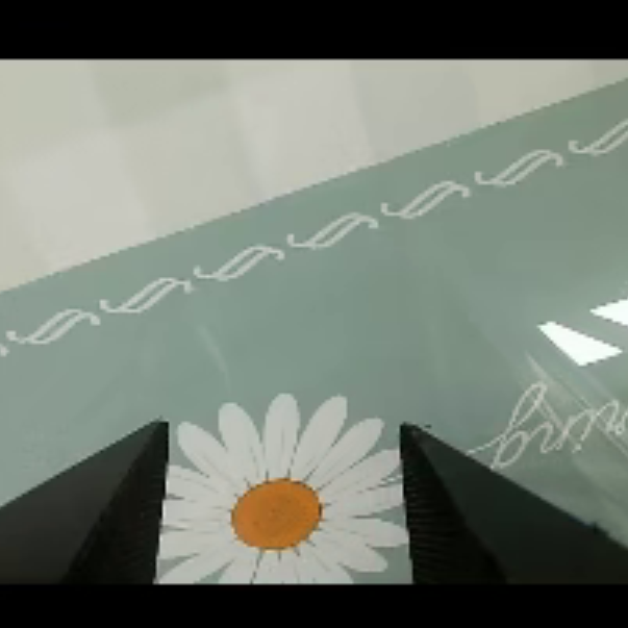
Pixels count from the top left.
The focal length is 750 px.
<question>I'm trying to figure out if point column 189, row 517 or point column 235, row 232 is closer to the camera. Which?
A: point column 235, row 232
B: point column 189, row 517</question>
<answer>A</answer>
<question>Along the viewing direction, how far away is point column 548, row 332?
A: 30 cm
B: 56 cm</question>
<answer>A</answer>
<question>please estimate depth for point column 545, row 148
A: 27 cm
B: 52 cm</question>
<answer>A</answer>
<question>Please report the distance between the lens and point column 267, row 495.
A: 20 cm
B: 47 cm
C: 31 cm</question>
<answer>C</answer>
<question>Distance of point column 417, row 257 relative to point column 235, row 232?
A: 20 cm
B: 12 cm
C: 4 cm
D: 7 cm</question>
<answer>D</answer>
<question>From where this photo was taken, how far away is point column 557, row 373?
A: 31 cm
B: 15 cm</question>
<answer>A</answer>
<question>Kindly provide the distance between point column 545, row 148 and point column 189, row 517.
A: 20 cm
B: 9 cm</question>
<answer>A</answer>
